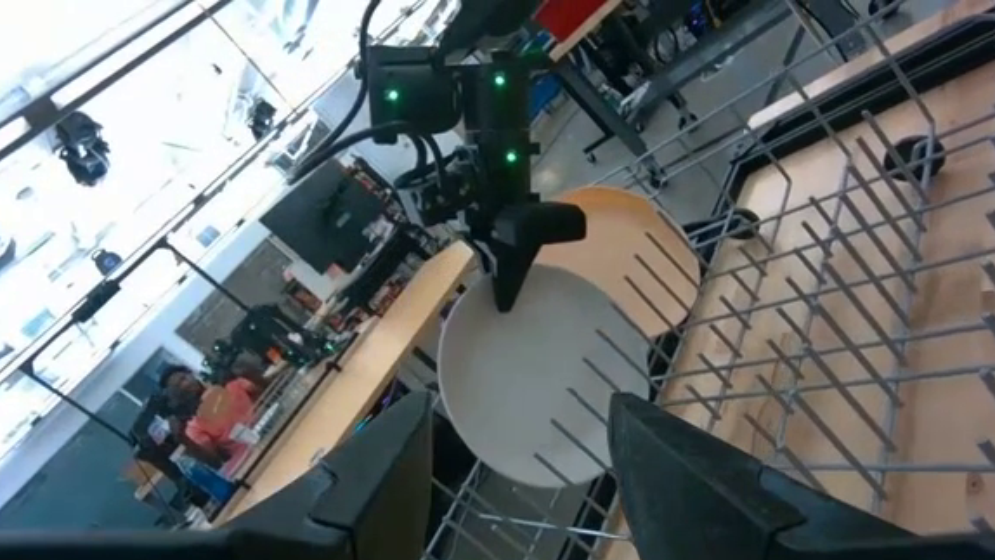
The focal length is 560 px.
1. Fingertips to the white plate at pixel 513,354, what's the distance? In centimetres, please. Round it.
I'd put it at 39cm.
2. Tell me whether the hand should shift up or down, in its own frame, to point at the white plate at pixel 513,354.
Move down.
